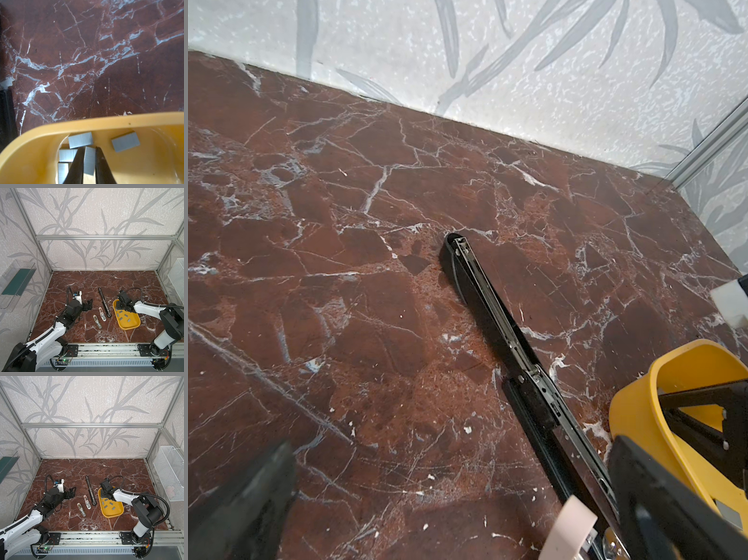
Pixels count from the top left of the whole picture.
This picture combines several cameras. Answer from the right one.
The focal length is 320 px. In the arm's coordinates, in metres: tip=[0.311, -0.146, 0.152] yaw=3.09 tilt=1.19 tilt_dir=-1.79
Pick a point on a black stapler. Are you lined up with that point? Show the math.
Black stapler: pixel (494, 309)
Going straight down, the gripper lands at: (360, 511)
Error right in the image ≈ 0.092 m
Error up in the image ≈ 0.140 m
Image right, in the arm's axes = (cos(yaw), sin(yaw)) = (cos(3.09), sin(3.09)) = (-0.999, 0.052)
Image up, in the arm's axes = (-sin(yaw), cos(yaw)) = (-0.052, -0.999)
Move = error right × image right + error up × image up = 0.092 × (-0.999, 0.052) + 0.140 × (-0.052, -0.999) = (-0.099, -0.135) m
Goal = tip + move = (0.311, -0.146) + (-0.099, -0.135) = (0.212, -0.281) m
Distance to move = √((-0.099)² + (-0.135)²) = 0.167 m
Lined up (within 0.02 m)? 0.167 ≥ 0.02, so no
